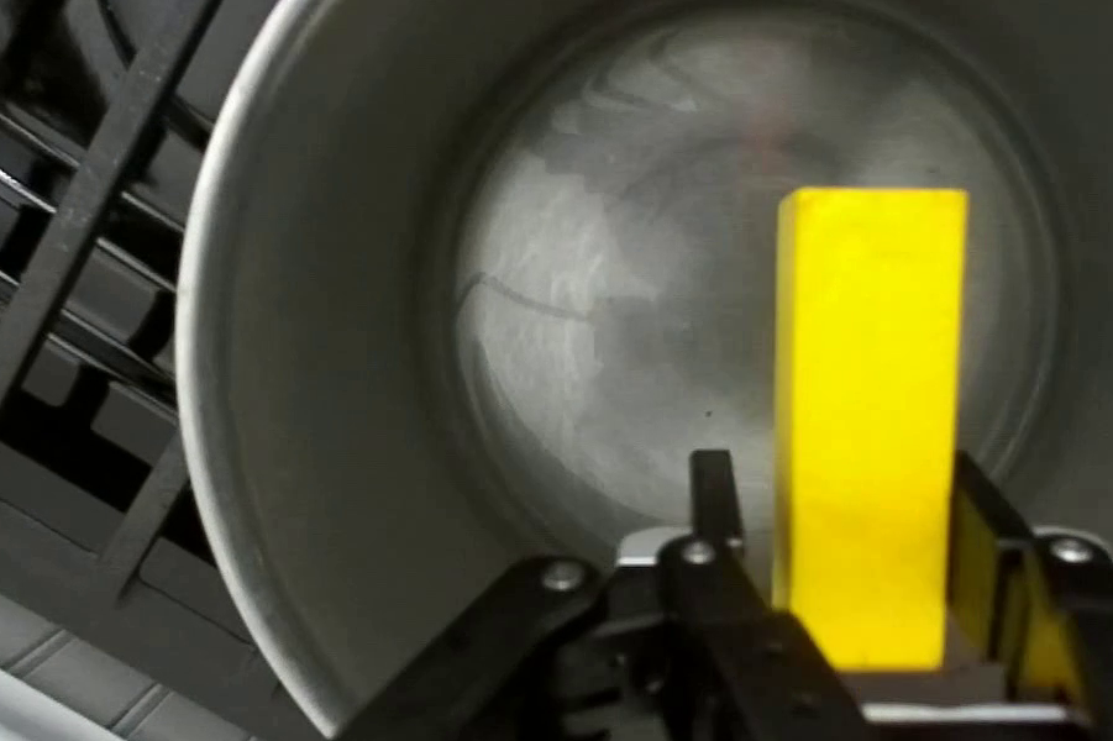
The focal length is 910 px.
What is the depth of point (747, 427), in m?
0.237
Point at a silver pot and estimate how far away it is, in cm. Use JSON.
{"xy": [523, 132], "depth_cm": 21.7}
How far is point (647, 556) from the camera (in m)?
0.132
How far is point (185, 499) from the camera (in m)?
0.254
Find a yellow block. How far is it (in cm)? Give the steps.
Pixel: (869, 241)
Edges: (858, 670), (874, 190)
Size in the image = sqrt((874 - 858)**2 + (670 - 190)**2) = 480 px
Real size ~ 8.2 cm
Depth = focal length * real size / size in the image = 910 * 8.2 / 480 = 15.5 cm
